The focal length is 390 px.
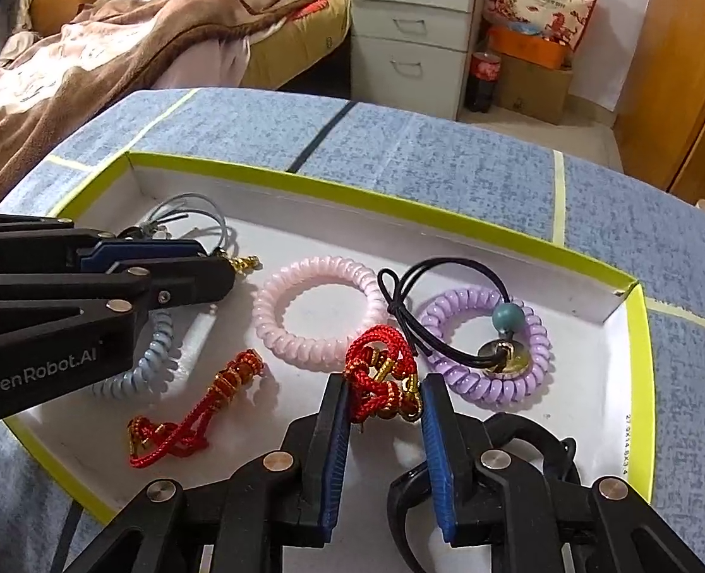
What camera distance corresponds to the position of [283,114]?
0.264 meters

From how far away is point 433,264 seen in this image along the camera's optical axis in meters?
0.157

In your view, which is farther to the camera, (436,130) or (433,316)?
(436,130)

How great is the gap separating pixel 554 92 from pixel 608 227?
131.1cm

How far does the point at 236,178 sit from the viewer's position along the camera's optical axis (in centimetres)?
17.9

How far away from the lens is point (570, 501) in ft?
0.200

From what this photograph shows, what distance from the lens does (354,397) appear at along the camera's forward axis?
11.2 centimetres

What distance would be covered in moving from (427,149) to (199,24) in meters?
0.668

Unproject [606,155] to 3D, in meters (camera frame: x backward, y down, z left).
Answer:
(-1.147, -0.490, -0.921)

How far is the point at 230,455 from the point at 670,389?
0.188 m

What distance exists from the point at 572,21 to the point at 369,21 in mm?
710

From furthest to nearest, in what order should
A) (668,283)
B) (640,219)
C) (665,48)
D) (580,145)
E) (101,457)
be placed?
(580,145) → (665,48) → (640,219) → (668,283) → (101,457)

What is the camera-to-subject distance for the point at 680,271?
0.168 meters

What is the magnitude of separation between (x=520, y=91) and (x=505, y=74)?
9.0cm

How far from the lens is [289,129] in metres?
0.250

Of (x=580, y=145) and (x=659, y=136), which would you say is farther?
(x=580, y=145)

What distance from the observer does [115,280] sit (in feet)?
0.336

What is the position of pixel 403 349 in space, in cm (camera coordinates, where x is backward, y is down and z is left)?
(-11.8, 1.9, -1.5)

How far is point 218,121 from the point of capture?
0.866ft

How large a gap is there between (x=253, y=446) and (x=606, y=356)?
146mm

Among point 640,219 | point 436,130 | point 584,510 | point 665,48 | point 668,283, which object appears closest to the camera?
point 584,510

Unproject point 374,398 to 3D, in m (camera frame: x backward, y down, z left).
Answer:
(-0.111, 0.033, -0.006)

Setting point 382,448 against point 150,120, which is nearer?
point 382,448
